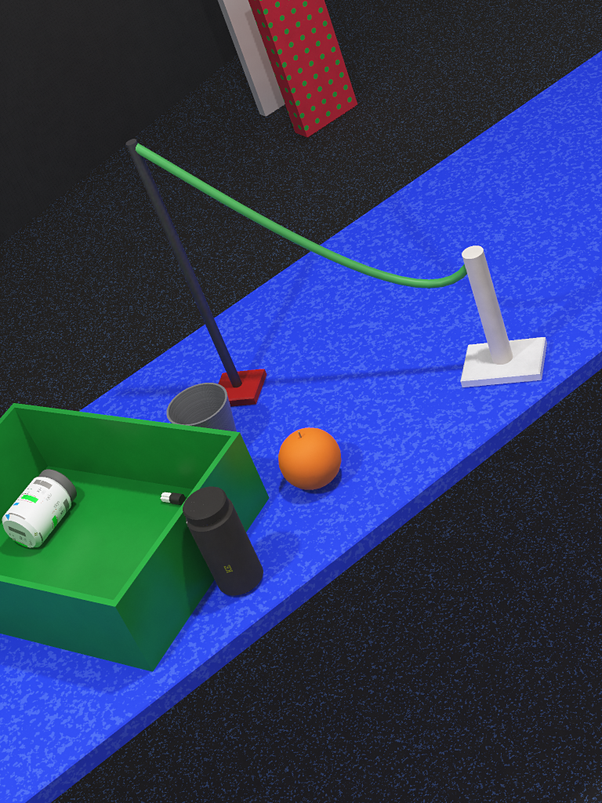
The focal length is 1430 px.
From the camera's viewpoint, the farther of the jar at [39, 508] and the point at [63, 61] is the point at [63, 61].
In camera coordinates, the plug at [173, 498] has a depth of 6 feet.
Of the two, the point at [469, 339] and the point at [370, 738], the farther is the point at [370, 738].
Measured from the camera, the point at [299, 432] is 6 feet away.
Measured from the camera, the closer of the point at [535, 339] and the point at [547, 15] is the point at [535, 339].
